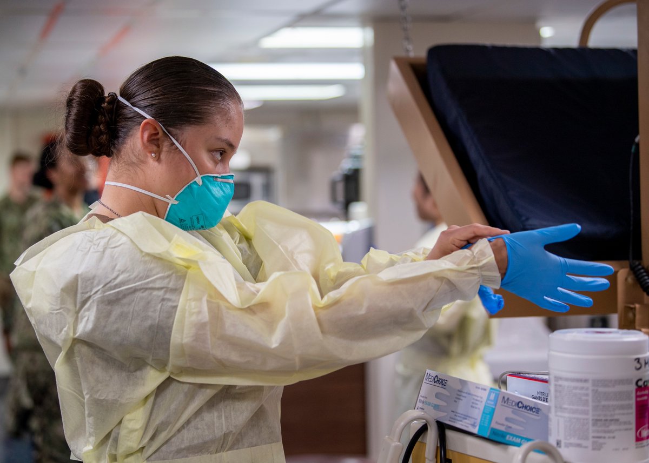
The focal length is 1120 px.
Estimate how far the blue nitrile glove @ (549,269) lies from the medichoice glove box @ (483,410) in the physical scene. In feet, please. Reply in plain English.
distance from the medichoice glove box @ (483,410) to the blue nitrile glove @ (549,269) is roughly 0.8 ft

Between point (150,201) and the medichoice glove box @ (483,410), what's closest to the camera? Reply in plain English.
Comparing point (150,201) and the medichoice glove box @ (483,410), the smaller distance from the camera belongs to the medichoice glove box @ (483,410).

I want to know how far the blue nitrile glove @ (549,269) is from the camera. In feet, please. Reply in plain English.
The z-distance from the camera to the blue nitrile glove @ (549,269) is 5.2 ft.

